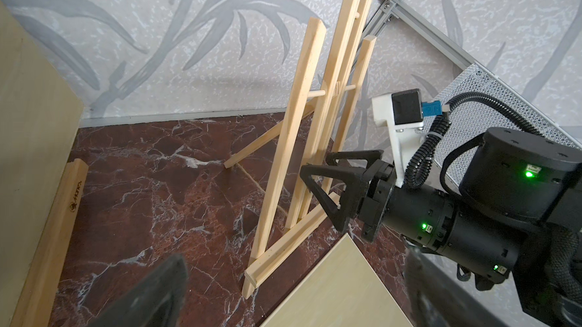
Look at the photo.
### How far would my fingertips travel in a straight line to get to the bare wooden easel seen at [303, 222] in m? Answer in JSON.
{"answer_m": 0.228}

